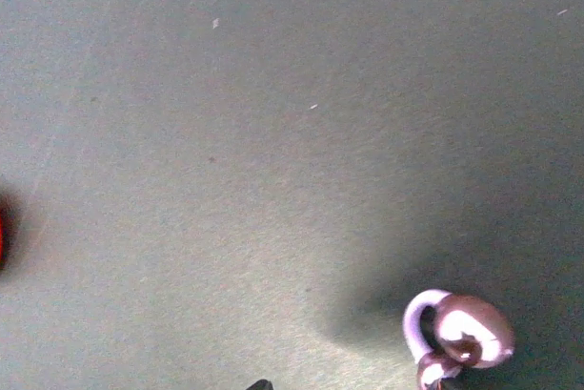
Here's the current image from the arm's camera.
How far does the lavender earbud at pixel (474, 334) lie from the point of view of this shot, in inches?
Approximately 4.0 in.

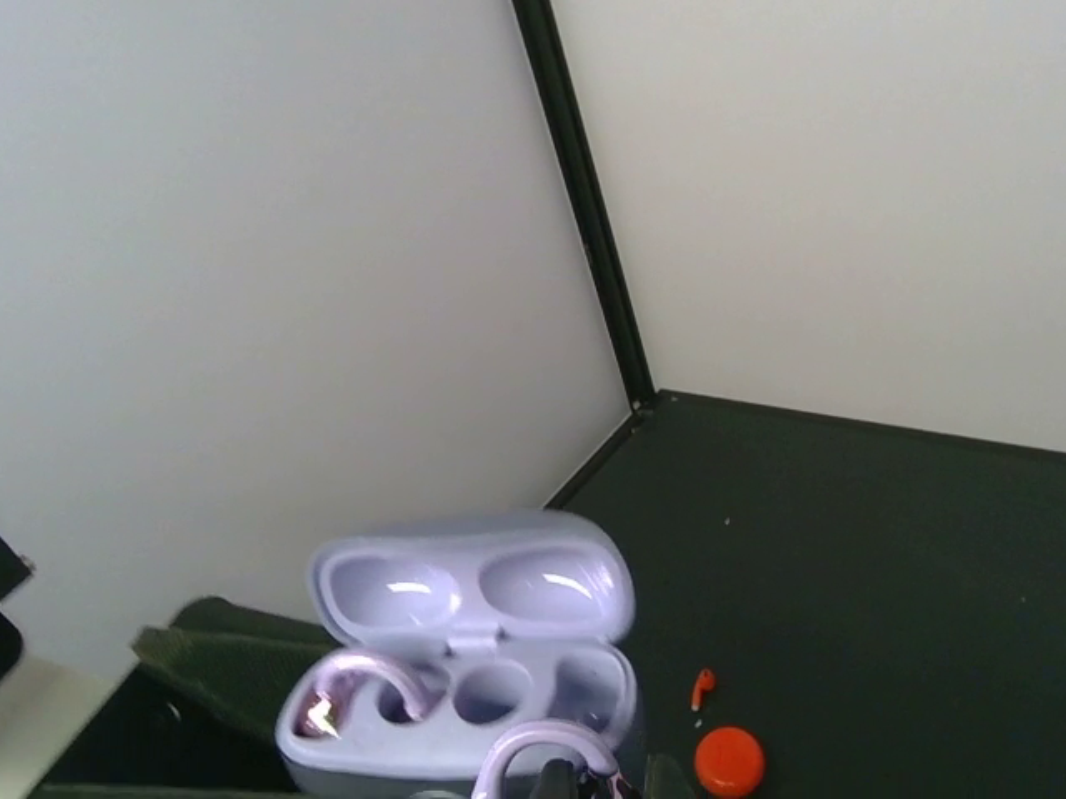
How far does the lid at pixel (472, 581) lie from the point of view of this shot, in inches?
Approximately 5.0 in.

